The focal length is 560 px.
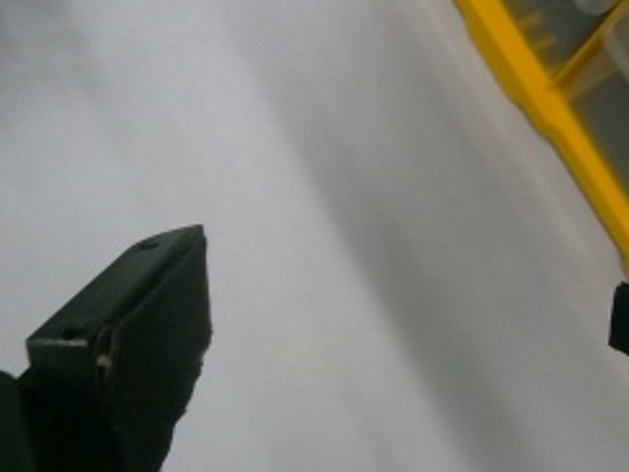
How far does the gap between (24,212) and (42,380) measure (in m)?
0.27

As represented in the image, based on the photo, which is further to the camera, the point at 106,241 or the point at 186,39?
the point at 186,39

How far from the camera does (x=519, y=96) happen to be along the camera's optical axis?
1.002 ft

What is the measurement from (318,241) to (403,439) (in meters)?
0.11

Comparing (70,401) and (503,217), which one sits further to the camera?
(503,217)

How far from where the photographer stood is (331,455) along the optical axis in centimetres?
28.2

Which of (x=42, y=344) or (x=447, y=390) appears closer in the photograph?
(x=42, y=344)

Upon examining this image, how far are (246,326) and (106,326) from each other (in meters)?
0.23

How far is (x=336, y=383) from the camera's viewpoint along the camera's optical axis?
0.29 m

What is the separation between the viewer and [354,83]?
12.67 inches

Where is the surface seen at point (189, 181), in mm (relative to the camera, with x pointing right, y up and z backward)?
(-67, 30, -311)

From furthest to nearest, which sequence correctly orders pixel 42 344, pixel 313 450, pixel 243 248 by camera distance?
pixel 243 248 → pixel 313 450 → pixel 42 344

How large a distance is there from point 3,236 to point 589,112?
12.24 inches

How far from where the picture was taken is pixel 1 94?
0.32 meters

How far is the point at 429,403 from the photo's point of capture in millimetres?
286

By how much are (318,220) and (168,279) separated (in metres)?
0.23

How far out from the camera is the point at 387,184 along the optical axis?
0.31m

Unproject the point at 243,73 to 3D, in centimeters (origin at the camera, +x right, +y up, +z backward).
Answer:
(-4.0, 9.3, -32.4)

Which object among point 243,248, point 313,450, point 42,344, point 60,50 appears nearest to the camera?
point 42,344

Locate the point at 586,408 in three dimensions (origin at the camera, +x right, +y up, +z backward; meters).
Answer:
(0.144, -0.091, -0.284)

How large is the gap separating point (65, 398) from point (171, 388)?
1.9 cm

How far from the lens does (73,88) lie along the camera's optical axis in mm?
323

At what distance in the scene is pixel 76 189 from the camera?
12.24 inches
